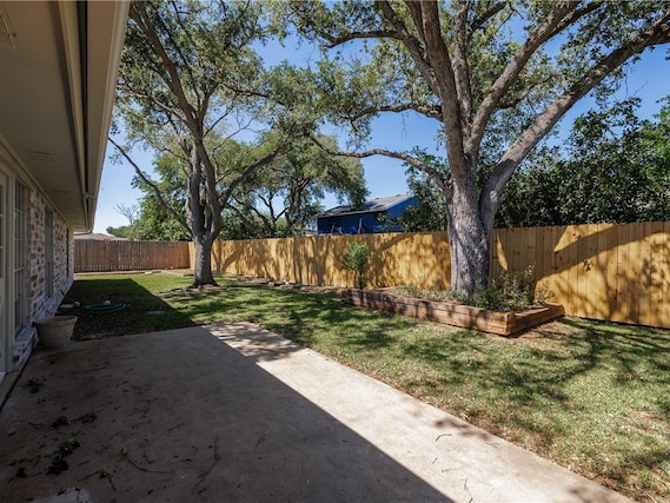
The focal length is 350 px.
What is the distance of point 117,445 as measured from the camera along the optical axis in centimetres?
230

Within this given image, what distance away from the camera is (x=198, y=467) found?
2.08m

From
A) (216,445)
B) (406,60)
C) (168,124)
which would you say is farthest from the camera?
(168,124)

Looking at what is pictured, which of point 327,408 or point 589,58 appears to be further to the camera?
point 589,58

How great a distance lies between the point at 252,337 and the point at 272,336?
0.29 m

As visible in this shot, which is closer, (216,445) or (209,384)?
(216,445)

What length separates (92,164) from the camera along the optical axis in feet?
13.4

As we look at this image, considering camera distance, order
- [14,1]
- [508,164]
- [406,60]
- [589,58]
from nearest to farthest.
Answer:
[14,1]
[508,164]
[589,58]
[406,60]

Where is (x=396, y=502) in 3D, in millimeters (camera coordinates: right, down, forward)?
(316, 1299, 1817)

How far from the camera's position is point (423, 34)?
5.18 metres

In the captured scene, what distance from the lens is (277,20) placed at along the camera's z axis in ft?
24.0

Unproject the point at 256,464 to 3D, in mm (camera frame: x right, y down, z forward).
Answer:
(-481, 1294, 2115)

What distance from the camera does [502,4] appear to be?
6657 mm

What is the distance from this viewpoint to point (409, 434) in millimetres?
2481

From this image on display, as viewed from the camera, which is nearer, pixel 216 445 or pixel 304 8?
pixel 216 445

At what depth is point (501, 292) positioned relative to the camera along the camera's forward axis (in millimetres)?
5940

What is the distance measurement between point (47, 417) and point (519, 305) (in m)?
6.05

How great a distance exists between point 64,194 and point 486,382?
288 inches

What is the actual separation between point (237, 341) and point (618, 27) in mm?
8399

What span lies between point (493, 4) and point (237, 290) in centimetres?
959

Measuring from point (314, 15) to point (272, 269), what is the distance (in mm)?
9156

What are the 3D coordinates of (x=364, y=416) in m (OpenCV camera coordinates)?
(0.23, 1.29, 2.74)

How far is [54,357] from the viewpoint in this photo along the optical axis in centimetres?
410
